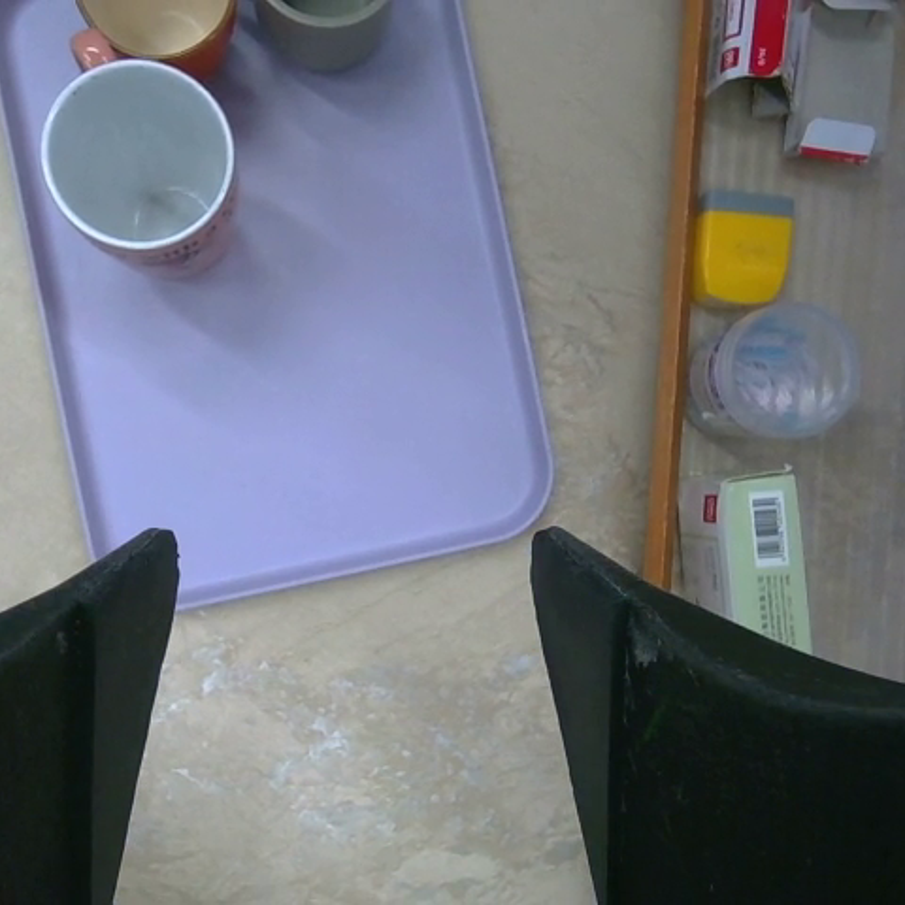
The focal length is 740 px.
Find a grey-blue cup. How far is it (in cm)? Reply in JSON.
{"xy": [329, 36], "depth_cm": 31.3}
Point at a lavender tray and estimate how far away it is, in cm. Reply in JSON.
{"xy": [315, 406], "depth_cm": 35.7}
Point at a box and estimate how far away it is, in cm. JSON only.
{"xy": [738, 523], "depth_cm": 31.7}
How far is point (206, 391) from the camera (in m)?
0.352
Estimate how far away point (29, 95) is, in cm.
34.4
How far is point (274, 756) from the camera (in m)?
0.357
